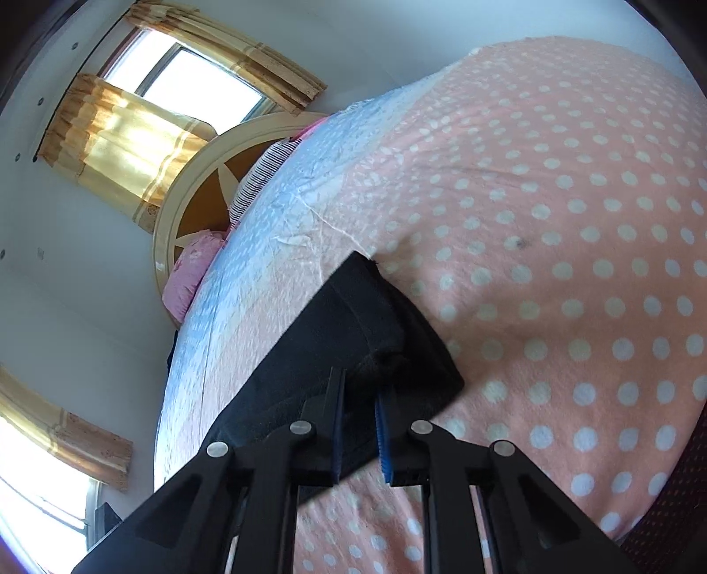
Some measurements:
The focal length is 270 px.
Question: what depth is the point at (x=506, y=110) at
Round it. Answer in a sentence.
Answer: The point at (x=506, y=110) sits about 16 centimetres away.

Question: please estimate depth for the point at (x=514, y=310)
Round it. Tell me briefly.
Answer: Approximately 11 centimetres.

Question: Depth of the point at (x=257, y=151) from the viewer? Round it. Answer in a sentence.
Answer: I'd estimate 150 centimetres.

Question: I need to know which is nearer the camera, the point at (x=410, y=510) or the point at (x=239, y=309). Tell me briefly.
Answer: The point at (x=410, y=510), it seems.

Question: How far back from the lens is the point at (x=397, y=94)? Round it. Answer in a sentence.
Answer: I'd estimate 52 centimetres.

